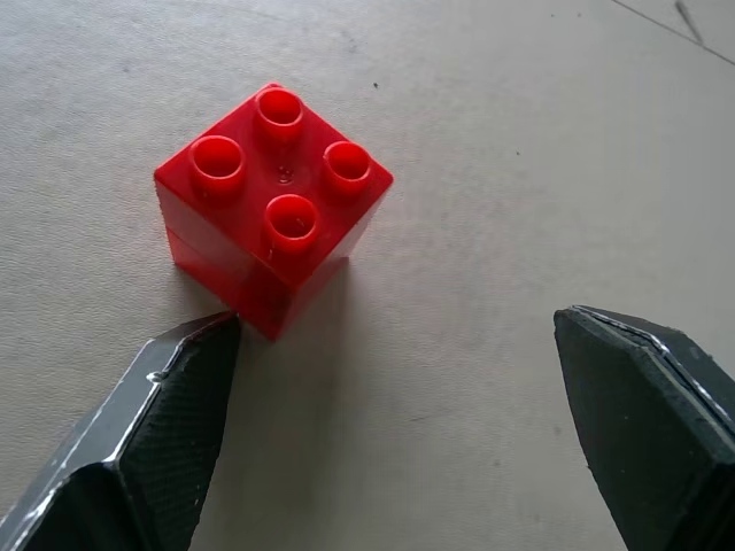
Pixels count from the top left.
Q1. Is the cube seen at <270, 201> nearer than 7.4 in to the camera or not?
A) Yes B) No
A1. A

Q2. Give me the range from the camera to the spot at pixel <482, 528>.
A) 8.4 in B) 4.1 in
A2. B

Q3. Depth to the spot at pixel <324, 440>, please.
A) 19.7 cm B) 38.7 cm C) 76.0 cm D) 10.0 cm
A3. D

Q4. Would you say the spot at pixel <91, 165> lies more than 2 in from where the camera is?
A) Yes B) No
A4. A

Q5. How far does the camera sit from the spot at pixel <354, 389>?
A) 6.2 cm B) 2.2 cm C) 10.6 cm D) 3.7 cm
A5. C

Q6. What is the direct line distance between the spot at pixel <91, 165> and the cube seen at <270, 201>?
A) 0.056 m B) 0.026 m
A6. A

